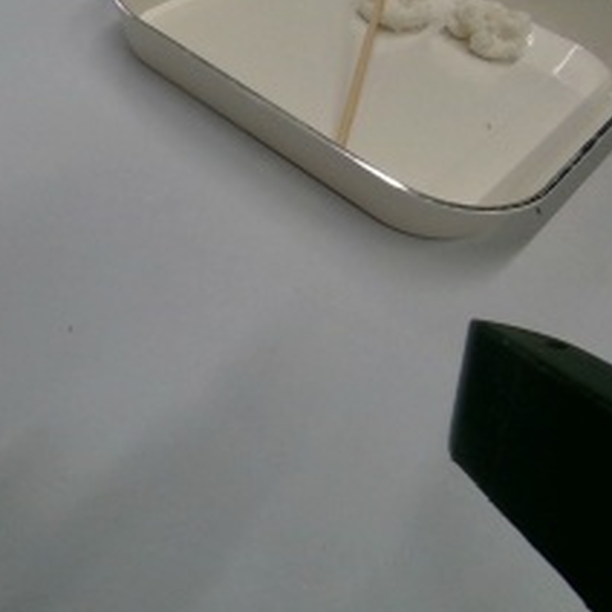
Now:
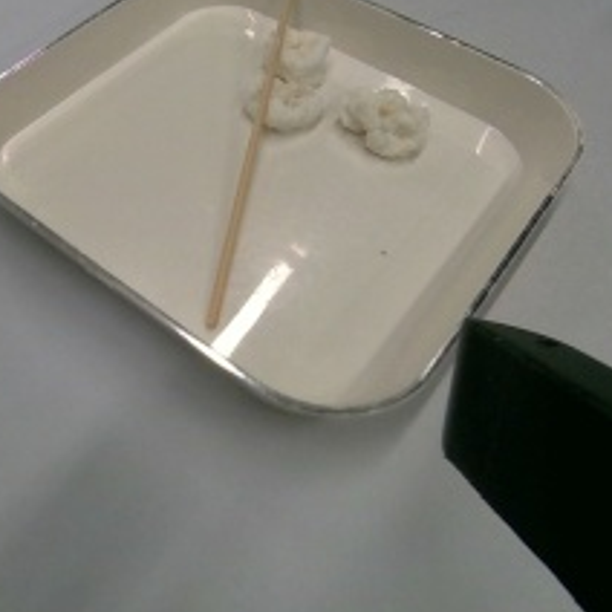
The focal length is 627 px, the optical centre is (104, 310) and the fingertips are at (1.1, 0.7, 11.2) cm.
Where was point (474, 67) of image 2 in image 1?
out of view
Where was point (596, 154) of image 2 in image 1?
out of view
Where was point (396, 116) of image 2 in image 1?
[501, 20]
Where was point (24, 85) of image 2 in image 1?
out of view
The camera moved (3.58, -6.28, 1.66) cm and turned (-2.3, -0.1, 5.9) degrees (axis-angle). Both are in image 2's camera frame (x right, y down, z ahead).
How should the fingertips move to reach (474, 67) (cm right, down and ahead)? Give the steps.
In image 1: out of view, so can't triangulate
Estimated depth ≈ 20.6 cm
Right of the camera ≈ 12.3 cm
Down from the camera ≈ -8.1 cm
From the fingertips = (right, down, depth) - fingertips = (12.3, -8.1, 20.6) - (1.1, 0.7, 11.2) = (11.2, -8.8, 9.4) cm
Would the fingertips close on that exact spot? no
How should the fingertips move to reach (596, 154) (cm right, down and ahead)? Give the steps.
In image 1: out of view, so can't triangulate
Estimated depth ≈ 20.6 cm
Right of the camera ≈ 16.4 cm
Down from the camera ≈ -5.2 cm
From the fingertips = (right, down, depth) - fingertips = (16.4, -5.2, 20.6) - (1.1, 0.7, 11.2) = (15.3, -5.9, 9.4) cm
Would the fingertips close on that exact spot? no
